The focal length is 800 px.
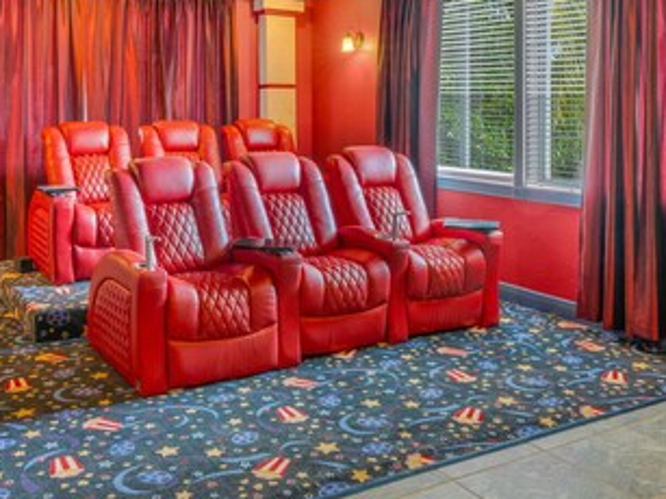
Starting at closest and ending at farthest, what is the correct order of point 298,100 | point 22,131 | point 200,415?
point 200,415
point 22,131
point 298,100

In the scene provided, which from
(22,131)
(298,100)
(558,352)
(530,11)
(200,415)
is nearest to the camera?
(200,415)

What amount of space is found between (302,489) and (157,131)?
4.18m

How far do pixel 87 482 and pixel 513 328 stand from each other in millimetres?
2845

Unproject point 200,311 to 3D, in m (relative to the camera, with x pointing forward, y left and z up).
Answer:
(3.92, 0.64, -0.29)

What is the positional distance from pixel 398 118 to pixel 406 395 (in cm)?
317

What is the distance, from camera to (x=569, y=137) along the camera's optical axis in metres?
5.32

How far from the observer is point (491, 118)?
5.89 meters

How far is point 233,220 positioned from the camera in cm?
473

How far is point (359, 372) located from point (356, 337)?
367 millimetres

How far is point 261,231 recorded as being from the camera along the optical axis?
465 centimetres

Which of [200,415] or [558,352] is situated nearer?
[200,415]

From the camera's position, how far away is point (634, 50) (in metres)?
4.59

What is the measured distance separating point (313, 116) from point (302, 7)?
3.52 feet

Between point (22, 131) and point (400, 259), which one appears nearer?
point (400, 259)

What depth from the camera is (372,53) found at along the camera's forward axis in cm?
703

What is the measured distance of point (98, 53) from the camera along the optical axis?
6.74 meters

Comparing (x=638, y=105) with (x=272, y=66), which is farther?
(x=272, y=66)

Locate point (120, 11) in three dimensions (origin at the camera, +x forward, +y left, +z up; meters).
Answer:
(6.78, 1.85, 2.07)

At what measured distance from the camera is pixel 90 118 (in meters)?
6.76

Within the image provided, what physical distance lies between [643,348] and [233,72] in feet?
14.5

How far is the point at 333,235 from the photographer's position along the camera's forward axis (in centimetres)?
492

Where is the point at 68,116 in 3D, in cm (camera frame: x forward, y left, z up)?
(666, 223, 113)
